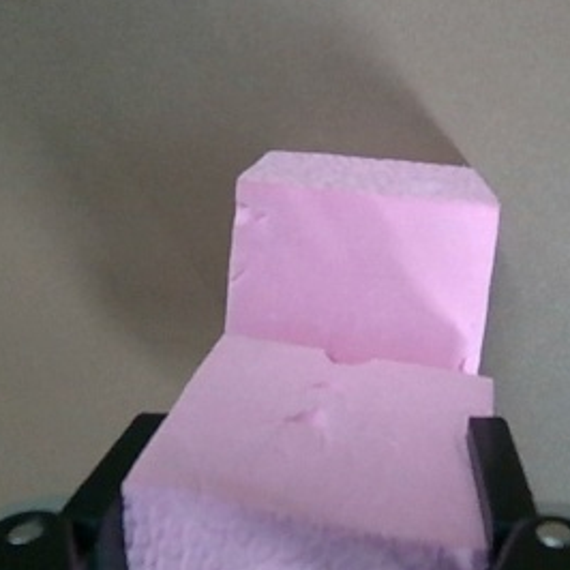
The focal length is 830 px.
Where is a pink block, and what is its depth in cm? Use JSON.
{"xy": [361, 258], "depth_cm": 18.6}
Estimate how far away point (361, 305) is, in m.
0.187
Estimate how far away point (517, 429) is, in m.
0.259
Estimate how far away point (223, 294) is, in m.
0.253
